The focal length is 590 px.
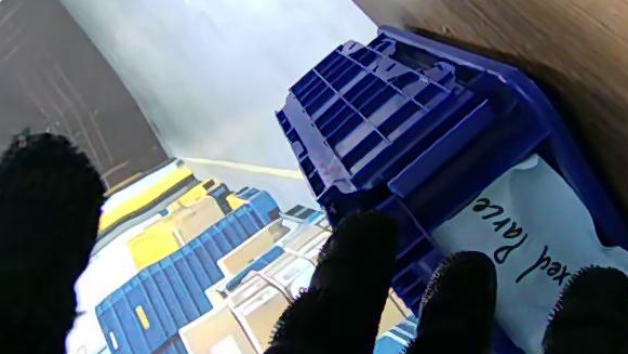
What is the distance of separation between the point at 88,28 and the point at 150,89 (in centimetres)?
17.4

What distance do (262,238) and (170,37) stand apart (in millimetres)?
370

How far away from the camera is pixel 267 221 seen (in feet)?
2.290

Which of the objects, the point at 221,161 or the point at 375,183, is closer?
the point at 375,183

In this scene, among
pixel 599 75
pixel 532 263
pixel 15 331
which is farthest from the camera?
pixel 532 263

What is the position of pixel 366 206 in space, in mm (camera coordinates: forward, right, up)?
(334, 31, -16)

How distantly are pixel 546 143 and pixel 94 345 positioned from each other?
21.69 inches

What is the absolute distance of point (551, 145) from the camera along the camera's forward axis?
315 millimetres

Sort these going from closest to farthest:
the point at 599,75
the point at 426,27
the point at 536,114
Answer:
the point at 599,75 < the point at 536,114 < the point at 426,27

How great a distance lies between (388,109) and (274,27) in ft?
1.647

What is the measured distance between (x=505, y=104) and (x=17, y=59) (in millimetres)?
875

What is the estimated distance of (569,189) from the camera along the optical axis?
33.5cm

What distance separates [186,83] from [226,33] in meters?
0.091

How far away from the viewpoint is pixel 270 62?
0.813 meters

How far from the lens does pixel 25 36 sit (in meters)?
0.995

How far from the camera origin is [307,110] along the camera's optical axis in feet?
1.582

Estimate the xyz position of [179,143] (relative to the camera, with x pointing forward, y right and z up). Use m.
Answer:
(0.809, -0.170, 0.046)

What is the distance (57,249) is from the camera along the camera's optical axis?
76 millimetres

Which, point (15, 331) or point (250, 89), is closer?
point (15, 331)

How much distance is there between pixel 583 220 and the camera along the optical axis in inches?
13.51

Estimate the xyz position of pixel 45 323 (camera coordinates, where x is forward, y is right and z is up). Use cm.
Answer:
(7.2, -2.9, -1.6)

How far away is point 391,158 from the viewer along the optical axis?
0.325 meters

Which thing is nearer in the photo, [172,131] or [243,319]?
[243,319]
